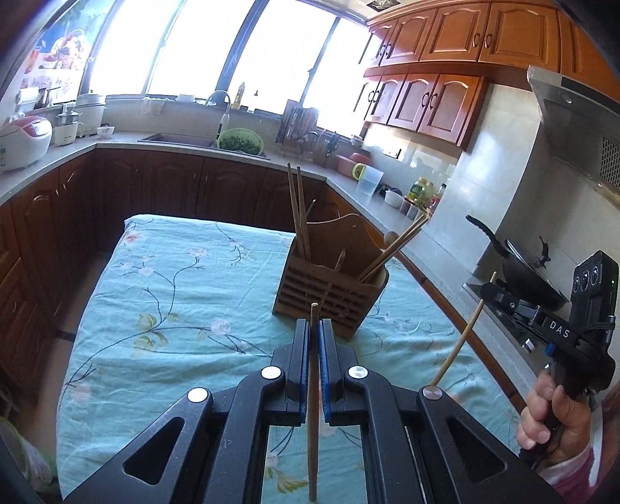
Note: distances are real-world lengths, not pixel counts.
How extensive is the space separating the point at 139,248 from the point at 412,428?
53.4 centimetres

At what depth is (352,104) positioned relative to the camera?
1.847 m

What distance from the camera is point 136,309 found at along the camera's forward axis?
0.299 meters

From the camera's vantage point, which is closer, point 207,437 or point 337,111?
point 207,437

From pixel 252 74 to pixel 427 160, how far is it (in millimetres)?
1511

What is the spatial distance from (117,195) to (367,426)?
159.7 cm

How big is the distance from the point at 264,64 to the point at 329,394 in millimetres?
2187

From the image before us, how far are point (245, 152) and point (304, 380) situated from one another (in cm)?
158.7

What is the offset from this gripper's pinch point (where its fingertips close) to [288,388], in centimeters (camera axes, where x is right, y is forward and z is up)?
(-0.8, -5.7, -0.7)

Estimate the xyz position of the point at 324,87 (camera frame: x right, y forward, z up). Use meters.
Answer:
(0.108, 1.707, 1.572)

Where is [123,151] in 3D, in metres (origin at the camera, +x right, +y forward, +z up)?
(-1.057, 0.916, 0.639)

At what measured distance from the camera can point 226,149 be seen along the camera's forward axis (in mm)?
1369

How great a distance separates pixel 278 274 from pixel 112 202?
4.298 feet

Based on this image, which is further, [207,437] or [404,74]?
[404,74]

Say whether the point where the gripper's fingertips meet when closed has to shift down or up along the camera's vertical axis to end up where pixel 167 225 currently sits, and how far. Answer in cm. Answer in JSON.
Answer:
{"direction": "up", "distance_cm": 13.1}

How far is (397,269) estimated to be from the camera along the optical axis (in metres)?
0.758

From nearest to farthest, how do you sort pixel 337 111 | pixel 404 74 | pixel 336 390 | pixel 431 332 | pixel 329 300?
pixel 336 390 < pixel 329 300 < pixel 431 332 < pixel 404 74 < pixel 337 111

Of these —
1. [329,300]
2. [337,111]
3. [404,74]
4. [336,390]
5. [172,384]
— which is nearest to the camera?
[336,390]

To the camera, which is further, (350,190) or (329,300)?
(350,190)

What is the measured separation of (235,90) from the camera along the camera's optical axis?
58.39 inches

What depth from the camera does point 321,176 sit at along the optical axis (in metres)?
1.396

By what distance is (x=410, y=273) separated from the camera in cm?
77.1

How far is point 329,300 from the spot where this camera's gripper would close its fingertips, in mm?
255

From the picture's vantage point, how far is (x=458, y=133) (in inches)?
34.46

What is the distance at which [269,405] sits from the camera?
6.8 cm

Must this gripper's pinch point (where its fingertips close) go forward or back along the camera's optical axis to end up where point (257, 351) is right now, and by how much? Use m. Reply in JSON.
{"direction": "forward", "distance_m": 0.204}

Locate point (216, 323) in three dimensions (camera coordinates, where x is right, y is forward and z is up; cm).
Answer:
(-15.0, 34.8, -9.2)
